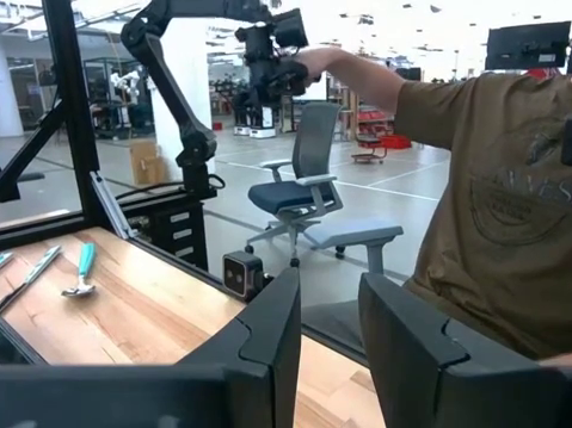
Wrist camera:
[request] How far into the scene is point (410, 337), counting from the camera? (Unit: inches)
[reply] 2.7
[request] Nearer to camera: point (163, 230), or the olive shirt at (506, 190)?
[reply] olive shirt at (506, 190)
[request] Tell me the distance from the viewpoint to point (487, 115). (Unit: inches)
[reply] 22.8
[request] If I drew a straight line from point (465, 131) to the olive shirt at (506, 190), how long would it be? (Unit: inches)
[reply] 4.7
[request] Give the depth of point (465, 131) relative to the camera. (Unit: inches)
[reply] 23.6
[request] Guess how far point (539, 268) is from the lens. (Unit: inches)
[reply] 19.5
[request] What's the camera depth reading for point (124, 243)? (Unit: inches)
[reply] 25.6
